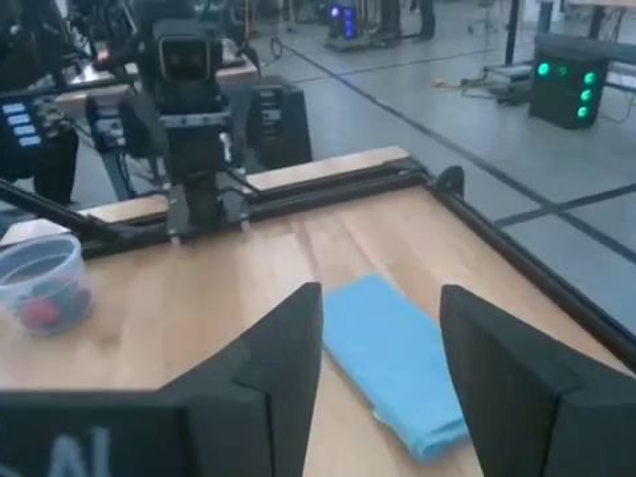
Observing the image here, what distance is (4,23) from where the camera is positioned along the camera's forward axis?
1.794 m

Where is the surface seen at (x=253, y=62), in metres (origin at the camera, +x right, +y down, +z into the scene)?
(-0.293, -0.808, 2.002)

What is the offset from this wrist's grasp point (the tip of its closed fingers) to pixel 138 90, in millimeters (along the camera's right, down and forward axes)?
(-186, -157, 307)

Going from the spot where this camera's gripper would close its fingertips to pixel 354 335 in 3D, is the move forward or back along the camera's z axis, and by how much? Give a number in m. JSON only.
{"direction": "forward", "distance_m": 0.339}

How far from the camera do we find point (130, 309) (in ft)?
1.822

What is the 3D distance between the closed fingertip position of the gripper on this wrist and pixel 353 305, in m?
0.388

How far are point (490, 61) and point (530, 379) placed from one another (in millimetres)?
5166

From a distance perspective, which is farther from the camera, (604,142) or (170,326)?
(604,142)

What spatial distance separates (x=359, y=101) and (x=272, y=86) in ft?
12.538

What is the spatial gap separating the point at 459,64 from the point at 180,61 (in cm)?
487.5

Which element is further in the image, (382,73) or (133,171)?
(382,73)

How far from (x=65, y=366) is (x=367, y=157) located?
1.963 ft

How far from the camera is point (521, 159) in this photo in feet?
8.643

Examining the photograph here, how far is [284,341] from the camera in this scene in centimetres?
7.5

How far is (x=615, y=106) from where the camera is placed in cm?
298.5

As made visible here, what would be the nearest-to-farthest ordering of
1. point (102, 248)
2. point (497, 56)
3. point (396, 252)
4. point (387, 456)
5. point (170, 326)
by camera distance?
point (387, 456) < point (170, 326) < point (396, 252) < point (102, 248) < point (497, 56)

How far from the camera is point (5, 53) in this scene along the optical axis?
5.926ft

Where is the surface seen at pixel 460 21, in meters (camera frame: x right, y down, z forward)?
(1.772, -2.691, 5.221)

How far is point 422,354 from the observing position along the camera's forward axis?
1.366 feet

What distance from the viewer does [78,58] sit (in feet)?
6.532

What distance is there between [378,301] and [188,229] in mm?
325

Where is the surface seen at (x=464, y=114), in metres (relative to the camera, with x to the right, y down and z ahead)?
(1.194, -1.008, 3.435)

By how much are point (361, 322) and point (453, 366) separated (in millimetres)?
377

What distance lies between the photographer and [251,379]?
62 millimetres

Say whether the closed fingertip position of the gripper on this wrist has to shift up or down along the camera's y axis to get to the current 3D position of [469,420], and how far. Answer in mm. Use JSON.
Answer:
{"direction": "down", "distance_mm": 20}

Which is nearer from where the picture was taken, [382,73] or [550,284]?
[550,284]

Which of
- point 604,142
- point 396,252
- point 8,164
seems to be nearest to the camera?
point 396,252
